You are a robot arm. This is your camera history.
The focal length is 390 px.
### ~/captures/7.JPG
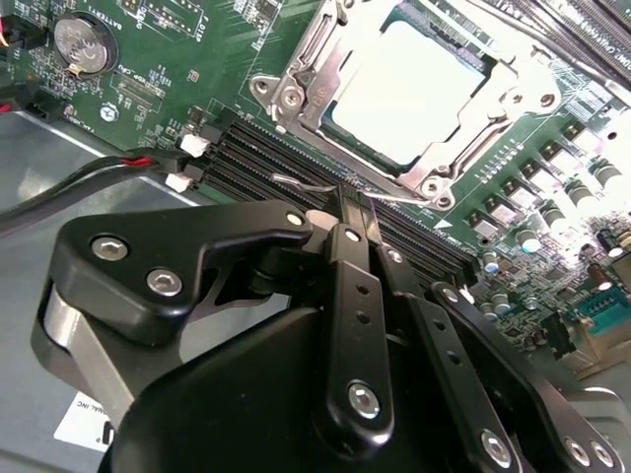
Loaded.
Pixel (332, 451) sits sixty-one millimetres from the camera.
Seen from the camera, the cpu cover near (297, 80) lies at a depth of one hundred forty-seven millimetres.
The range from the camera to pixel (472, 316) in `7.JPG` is one hundred fifteen millimetres.
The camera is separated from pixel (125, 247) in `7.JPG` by seventy-six millimetres.
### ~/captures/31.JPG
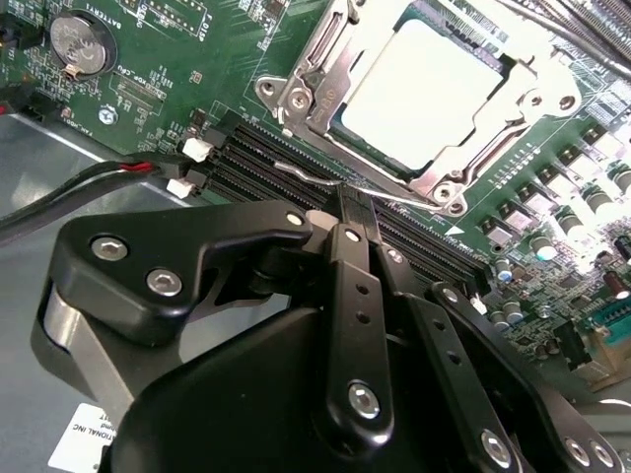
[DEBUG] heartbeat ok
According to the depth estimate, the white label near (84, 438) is one hundred two millimetres from the camera.
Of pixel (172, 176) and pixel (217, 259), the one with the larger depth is pixel (172, 176).
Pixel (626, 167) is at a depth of one hundred fifty-one millimetres.
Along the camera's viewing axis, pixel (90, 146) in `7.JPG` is one hundred seventy-five millimetres out.
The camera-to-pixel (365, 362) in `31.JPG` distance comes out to seventy-two millimetres.
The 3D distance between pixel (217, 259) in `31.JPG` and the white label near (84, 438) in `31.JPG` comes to sixty-two millimetres.
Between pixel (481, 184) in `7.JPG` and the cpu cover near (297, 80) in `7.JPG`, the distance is ninety-one millimetres.
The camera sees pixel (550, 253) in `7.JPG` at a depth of one hundred eighty-nine millimetres.
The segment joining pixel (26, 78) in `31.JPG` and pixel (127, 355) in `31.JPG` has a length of one hundred forty-nine millimetres.
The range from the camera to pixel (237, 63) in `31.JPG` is one hundred forty-four millimetres.
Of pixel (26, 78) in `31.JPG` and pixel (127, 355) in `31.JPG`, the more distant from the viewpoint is pixel (26, 78) in `31.JPG`.
